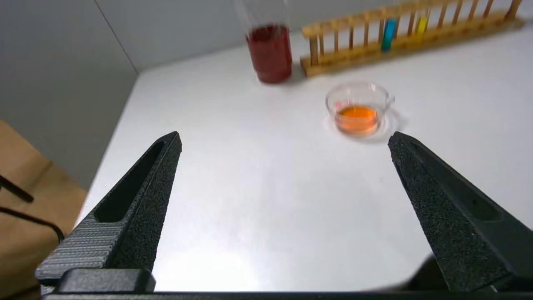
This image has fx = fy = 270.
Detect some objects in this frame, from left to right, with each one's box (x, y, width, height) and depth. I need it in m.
glass of red liquid: [236, 0, 56, 83]; 0.516 m
wooden test tube rack: [301, 0, 223, 77]; 0.511 m
small glass beaker: [326, 82, 68, 54]; 0.422 m
blue test tube: [381, 19, 15, 32]; 0.473 m
yellow test tube: [415, 9, 15, 25]; 0.493 m

